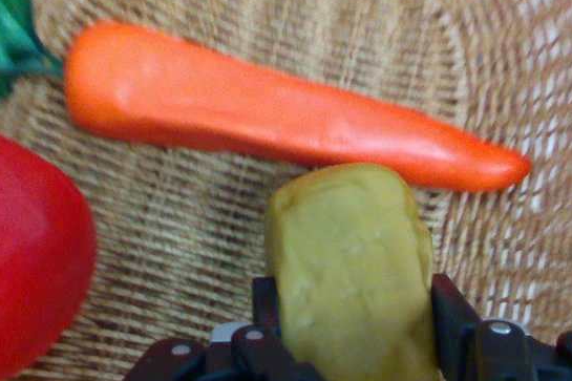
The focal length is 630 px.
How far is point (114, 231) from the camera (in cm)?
25.1
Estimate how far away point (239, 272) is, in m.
0.25
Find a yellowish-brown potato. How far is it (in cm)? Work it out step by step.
Location: (353, 276)
Edges: (278, 297), (431, 281)
Size in the image = √((431 - 278)² + (297 - 281)²) = 154 px
Physical size ≈ 4.5 cm
Depth = focal length × physical size / size in the image = 630 × 4.5 / 154 = 18.4 cm
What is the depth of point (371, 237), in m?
0.19
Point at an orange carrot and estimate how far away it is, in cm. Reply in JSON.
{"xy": [269, 103], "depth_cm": 23.5}
